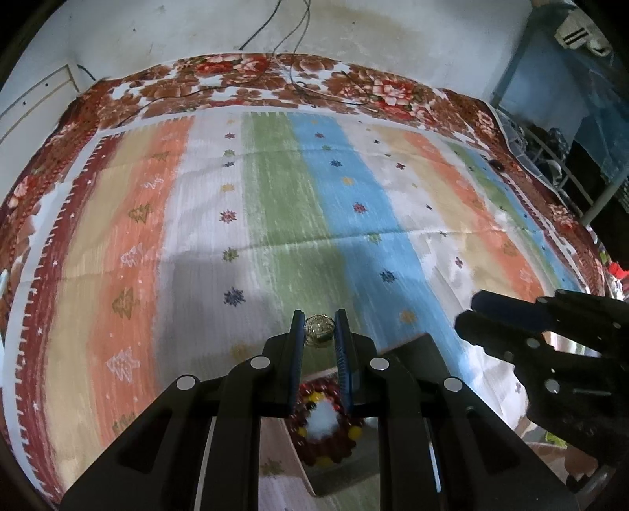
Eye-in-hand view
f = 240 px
Between pixel [450, 392] and pixel [473, 291], the one more in the foreground is pixel [450, 392].
The 3D distance between pixel [425, 133] and pixel [473, 291] comes to 57.8 cm.
The depth of pixel [425, 133] exceeds that of pixel [191, 195] by 34.5 cm.
Pixel [228, 225] is at a depth of 29.1 cm.
Pixel [177, 353] has a depth from the camera of 19.0 cm.
